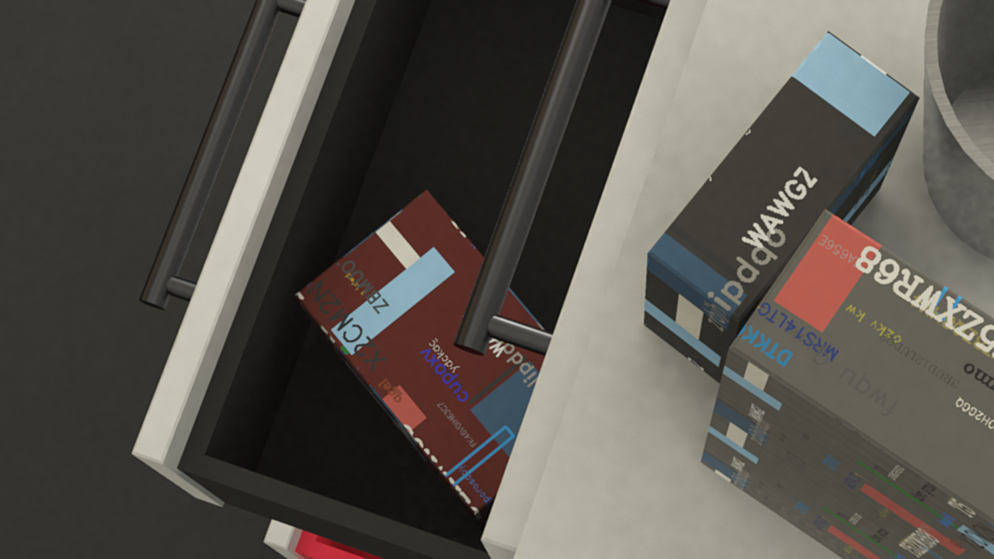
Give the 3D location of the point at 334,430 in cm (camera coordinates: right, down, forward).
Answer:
(-6.8, 6.3, 93.2)

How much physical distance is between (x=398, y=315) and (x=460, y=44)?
0.503ft

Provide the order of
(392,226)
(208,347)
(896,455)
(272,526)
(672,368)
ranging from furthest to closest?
(272,526) → (392,226) → (208,347) → (672,368) → (896,455)

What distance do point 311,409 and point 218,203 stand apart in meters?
0.363

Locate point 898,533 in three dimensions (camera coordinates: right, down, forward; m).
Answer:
(0.096, 0.061, 0.536)

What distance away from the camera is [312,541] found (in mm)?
1110

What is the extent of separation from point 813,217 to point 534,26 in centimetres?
42.6

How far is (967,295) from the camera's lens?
2.102 feet

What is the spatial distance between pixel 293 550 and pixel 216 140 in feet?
0.936

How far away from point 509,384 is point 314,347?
115 mm

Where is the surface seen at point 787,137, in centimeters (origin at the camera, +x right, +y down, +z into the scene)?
(7.3, -3.6, 56.1)

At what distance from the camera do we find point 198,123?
50.62 inches

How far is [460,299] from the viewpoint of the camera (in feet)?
2.848

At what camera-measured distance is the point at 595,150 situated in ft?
3.126

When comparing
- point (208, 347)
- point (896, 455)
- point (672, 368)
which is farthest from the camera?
point (208, 347)

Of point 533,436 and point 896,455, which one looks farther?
point 533,436

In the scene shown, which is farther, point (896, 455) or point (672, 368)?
point (672, 368)

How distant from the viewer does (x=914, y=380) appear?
465 millimetres

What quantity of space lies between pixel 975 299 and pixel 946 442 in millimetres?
186

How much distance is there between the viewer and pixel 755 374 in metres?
0.476

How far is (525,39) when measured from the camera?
0.965m

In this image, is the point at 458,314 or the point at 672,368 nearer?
the point at 672,368

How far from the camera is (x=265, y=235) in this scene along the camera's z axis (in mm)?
847
